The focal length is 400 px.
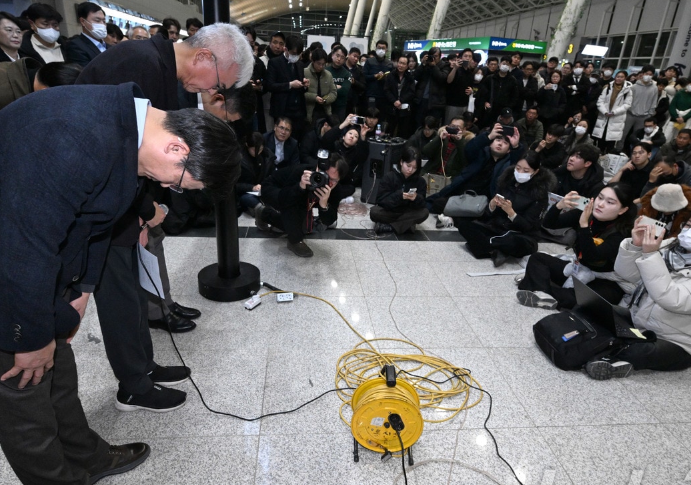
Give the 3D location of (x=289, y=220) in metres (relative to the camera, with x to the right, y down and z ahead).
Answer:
(-0.48, -0.19, 3.40)

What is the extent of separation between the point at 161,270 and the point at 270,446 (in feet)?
3.88

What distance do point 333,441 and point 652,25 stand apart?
18.9 meters

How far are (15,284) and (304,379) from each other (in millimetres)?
1500

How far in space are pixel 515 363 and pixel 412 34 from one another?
31.3m

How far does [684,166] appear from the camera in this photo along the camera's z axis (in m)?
4.08

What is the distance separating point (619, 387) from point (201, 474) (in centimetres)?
216

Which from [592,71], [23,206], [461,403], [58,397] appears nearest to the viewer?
[23,206]

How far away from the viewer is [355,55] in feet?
19.7

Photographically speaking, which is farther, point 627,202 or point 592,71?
point 592,71

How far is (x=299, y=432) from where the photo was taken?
181 cm

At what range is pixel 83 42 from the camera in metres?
3.37

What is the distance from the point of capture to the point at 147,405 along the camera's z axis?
1.82 m

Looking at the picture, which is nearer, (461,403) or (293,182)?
(461,403)

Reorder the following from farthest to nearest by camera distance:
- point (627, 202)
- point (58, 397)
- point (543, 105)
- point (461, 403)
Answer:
point (543, 105), point (627, 202), point (461, 403), point (58, 397)

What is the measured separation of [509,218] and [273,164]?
2403 millimetres

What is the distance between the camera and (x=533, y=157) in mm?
3586

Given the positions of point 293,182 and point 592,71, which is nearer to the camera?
point 293,182

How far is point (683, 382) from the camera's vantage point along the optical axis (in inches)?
94.1

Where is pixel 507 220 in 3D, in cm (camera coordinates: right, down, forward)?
(144, -20, 370)

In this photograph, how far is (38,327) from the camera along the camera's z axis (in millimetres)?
900

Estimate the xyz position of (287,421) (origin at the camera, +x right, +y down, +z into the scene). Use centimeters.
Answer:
(-27, 82, 185)

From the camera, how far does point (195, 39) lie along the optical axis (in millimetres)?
1731
